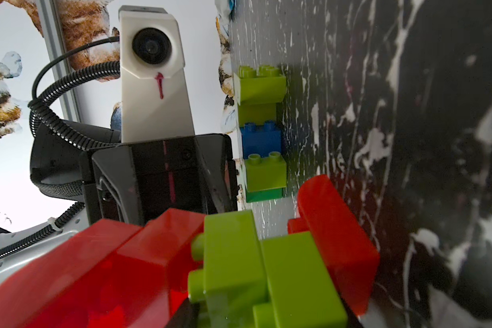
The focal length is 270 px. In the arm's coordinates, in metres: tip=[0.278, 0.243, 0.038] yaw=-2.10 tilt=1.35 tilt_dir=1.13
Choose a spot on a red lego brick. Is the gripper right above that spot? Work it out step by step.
Red lego brick: pixel (349, 253)
Where the gripper would land: (269, 311)
Offset right in the picture ≈ 0.003 m
Offset up in the picture ≈ 0.025 m
Picture right, in the arm's axes = (cos(yaw), sin(yaw)) = (cos(-2.10), sin(-2.10)) = (-0.505, -0.863)
Picture up, in the arm's axes = (-sin(yaw), cos(yaw)) = (0.863, -0.505)
Move = offset right × picture right + offset up × picture up = 0.003 × (-0.505, -0.863) + 0.025 × (0.863, -0.505) = (0.020, -0.015) m
New position = tip + move = (0.278, 0.243) + (0.020, -0.015) = (0.298, 0.228) m
Length of the move = √(0.020² + (-0.015)²) = 0.025 m
Lined up (within 0.02 m)? 0.025 ≥ 0.02, so no
